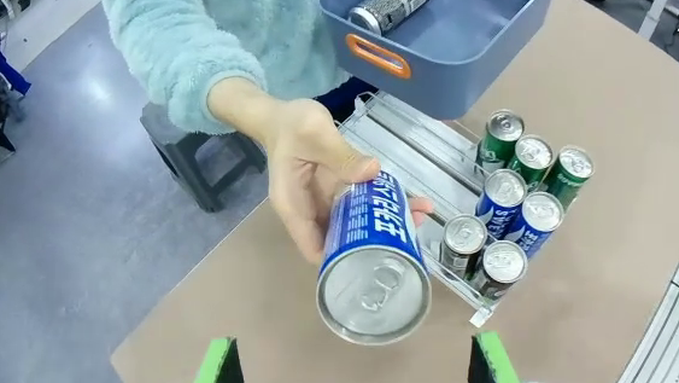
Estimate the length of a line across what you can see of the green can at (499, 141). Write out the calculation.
True size ≈ 4.2 cm
Opposite edges: (485, 135), (514, 148)
Size in pixels = √((514 − 485)² + (148 − 135)²) = 32 px
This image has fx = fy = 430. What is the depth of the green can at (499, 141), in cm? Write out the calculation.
Depth = focal length × true size / size in pixels = 430 × 4.2 / 32 = 56.4 cm
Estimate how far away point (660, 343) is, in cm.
64.6
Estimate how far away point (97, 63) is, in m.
2.220
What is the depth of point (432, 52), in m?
0.493
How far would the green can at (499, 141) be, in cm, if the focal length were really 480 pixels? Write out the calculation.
Depth = focal length × true size / size in pixels = 480 × 4.2 / 32 = 63.0 cm
